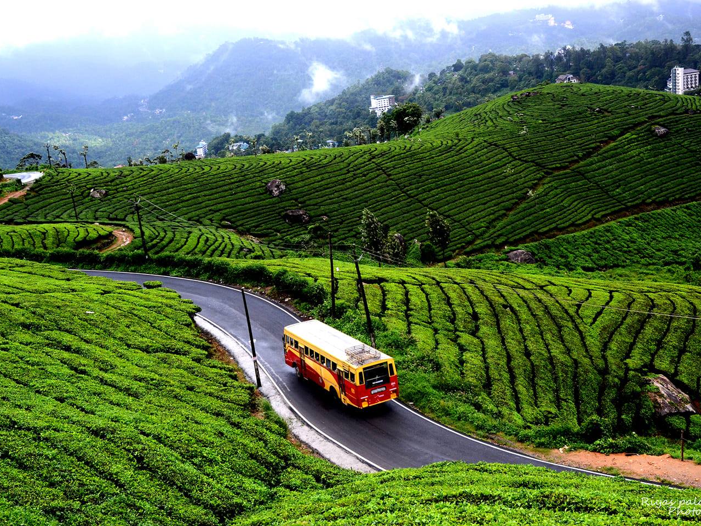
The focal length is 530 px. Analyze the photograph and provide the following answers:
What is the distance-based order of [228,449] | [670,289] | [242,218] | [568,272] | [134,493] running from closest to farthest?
1. [134,493]
2. [228,449]
3. [670,289]
4. [568,272]
5. [242,218]

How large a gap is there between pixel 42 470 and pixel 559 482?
1739 cm

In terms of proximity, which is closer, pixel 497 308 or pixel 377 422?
pixel 377 422

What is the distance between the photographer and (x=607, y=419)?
27188 mm

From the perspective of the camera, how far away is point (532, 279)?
47.7 meters

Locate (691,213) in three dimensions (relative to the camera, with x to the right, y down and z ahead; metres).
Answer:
(50.56, -7.27, 77.42)

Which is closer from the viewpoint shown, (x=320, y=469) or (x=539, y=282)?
(x=320, y=469)

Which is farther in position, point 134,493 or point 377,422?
point 377,422

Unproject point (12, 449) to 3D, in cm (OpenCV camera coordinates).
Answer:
(-1135, 626, 1794)

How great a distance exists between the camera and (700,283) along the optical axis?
184 feet

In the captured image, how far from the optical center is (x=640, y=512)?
50.7 feet

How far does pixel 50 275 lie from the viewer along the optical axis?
4142 centimetres

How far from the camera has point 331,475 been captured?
21376mm

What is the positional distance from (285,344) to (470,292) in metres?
16.1

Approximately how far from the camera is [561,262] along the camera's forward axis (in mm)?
66035

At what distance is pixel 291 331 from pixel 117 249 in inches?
1345

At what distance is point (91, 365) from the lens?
1027 inches

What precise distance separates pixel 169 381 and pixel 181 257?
83.9 ft

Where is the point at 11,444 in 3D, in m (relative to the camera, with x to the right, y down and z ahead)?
(-11.51, 6.16, 18.13)

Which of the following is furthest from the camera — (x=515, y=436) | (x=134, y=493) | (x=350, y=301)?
(x=350, y=301)

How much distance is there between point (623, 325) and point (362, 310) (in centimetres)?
1858

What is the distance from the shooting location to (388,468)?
76.5 ft

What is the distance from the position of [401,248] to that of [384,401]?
121ft
